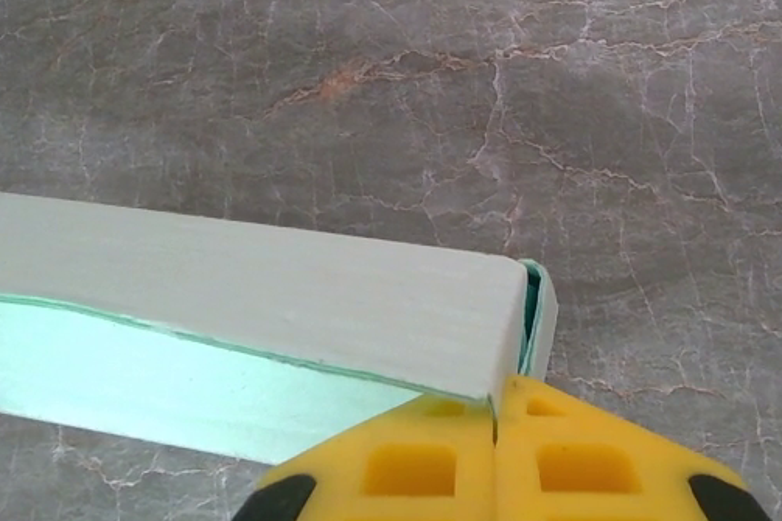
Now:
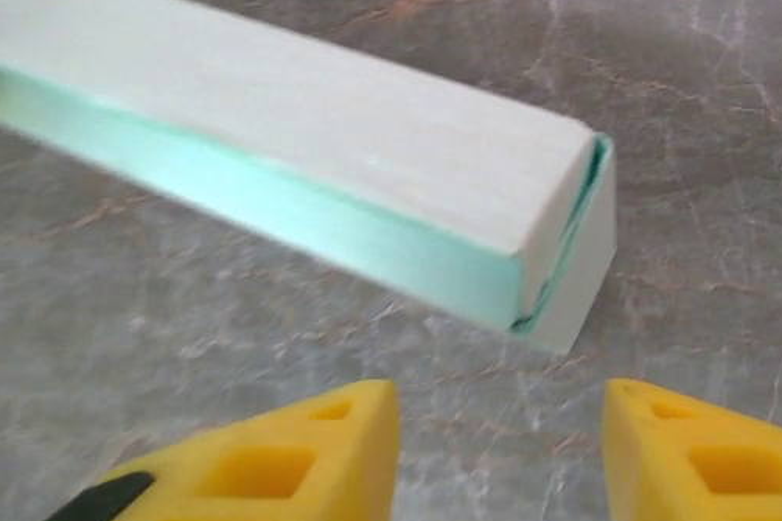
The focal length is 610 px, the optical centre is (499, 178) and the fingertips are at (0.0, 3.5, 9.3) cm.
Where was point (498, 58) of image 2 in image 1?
[440, 144]
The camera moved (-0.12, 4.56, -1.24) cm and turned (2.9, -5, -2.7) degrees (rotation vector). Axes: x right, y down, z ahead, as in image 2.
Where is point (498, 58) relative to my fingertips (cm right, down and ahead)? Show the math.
Match in image 1: (440, 144)
Lens distortion: small
Without the rotation = (440, 144) rotated by (-2.9, 5, 2.7) degrees = (494, 174)
Shift in y = 174 - 58 = 116 px
Pixels from centre = 174 - 178 = -4 px
Depth = (focal length * move down - pixels from centre * move ahead) / shift = (610 * 4.56 - (-4) * (-1.24)) / 116 = (2781.6 - 4.96) / 116 = 2776.64 / 116 = 23.9 cm
Right of the camera = (x - centre x) * depth / focal length = (498 - 499) * 23.9 / 610 = 0.0 cm
Down from the camera = (y - centre y) * depth / focal length = (58 - 178) * 23.9 / 610 = -4.7 cm
Offset = (right, down, depth) - fingertips = (0.0, -4.7, 23.9) - (0.0, 3.5, 9.3) = (0.0, -8.2, 14.6) cm
Between the fingers? no
